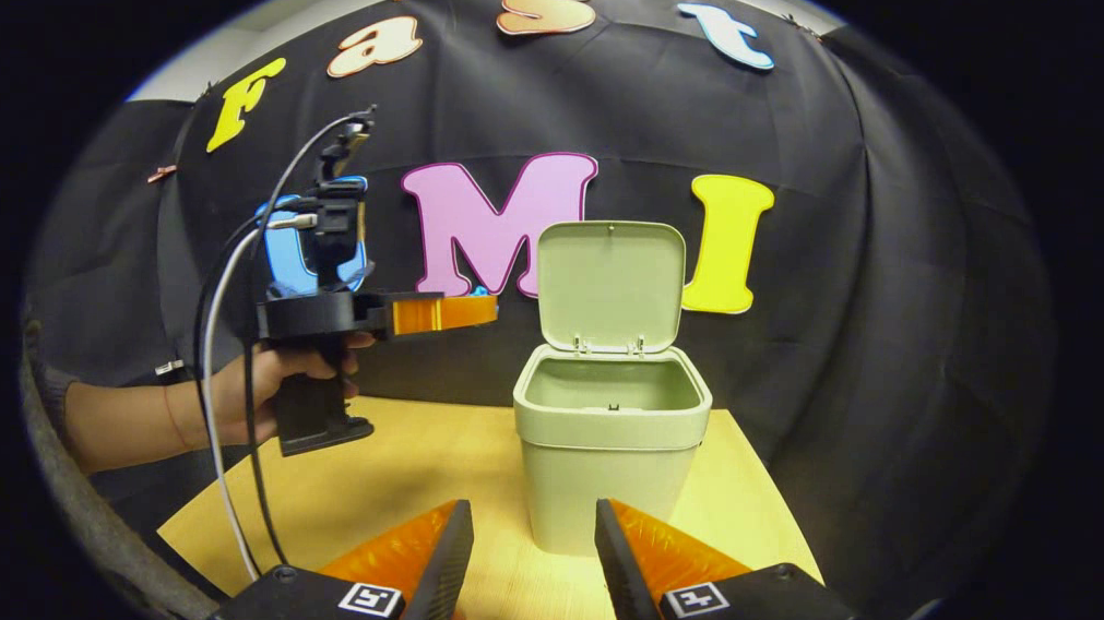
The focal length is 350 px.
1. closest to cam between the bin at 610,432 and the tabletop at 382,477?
The bin.
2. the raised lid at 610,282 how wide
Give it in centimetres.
Around 18.9 centimeters.
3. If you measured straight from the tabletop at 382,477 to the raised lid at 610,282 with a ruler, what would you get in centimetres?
Around 54.5 centimeters.
